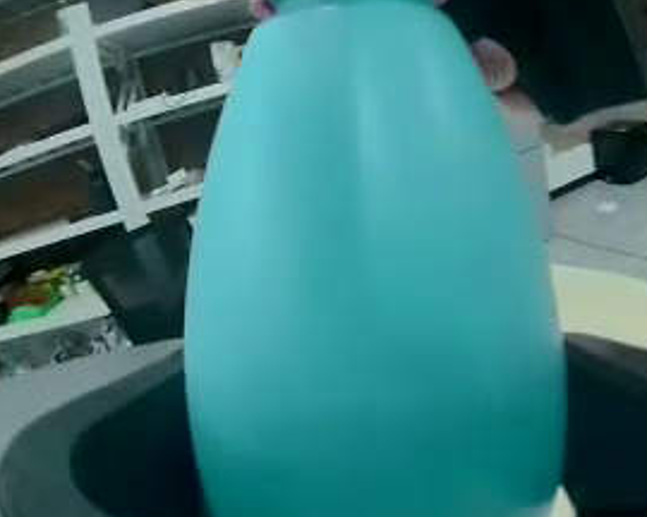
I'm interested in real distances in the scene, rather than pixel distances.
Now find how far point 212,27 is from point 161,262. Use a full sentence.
The 3D distance between point 161,262 and point 212,27 comes to 1.408 m.

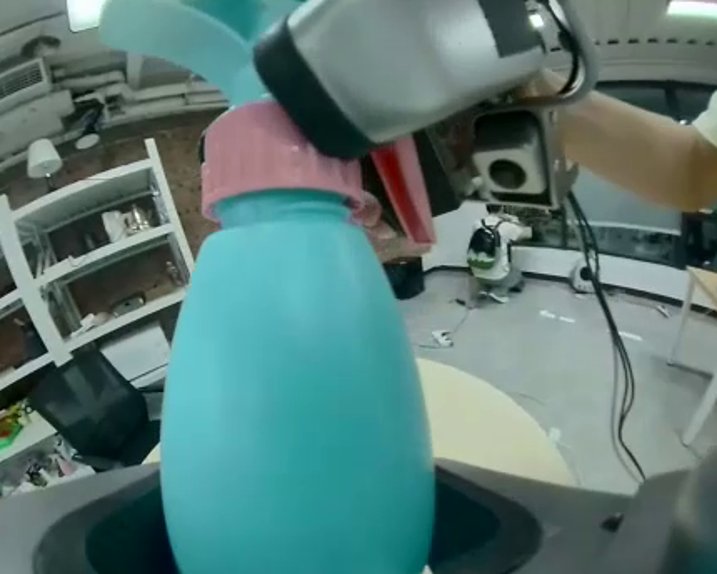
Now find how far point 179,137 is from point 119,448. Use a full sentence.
The 3D distance between point 119,448 and point 179,137 comes to 2.452 m.

